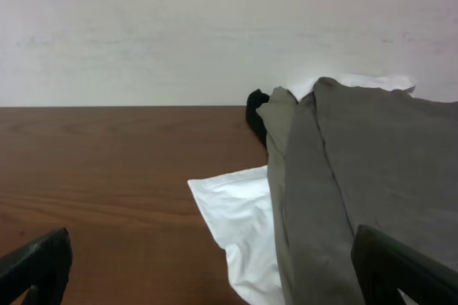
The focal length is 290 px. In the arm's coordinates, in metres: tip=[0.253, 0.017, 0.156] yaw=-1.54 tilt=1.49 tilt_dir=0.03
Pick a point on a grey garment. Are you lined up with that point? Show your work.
Grey garment: at (400, 146)
Where the gripper would land if it went straight down: below the image
Error right in the image ~ 0.246 m
Error up in the image ~ 0.264 m
Image right, in the arm's axes = (cos(yaw), sin(yaw)) = (cos(-1.54), sin(-1.54)) = (0.031, -1.000)
Image up, in the arm's axes = (-sin(yaw), cos(yaw)) = (1.000, 0.031)
Move = error right * image right + error up * image up = 0.246 * (0.031, -1.000) + 0.264 * (1.000, 0.031) = (0.272, -0.238) m
Goal = tip + move = (0.253, 0.017) + (0.272, -0.238) = (0.525, -0.221) m
Length of the move = sqrt(0.272**2 + (-0.238)**2) = 0.361 m
Lined up (within 0.02 m)? 0.361 >= 0.02, so no
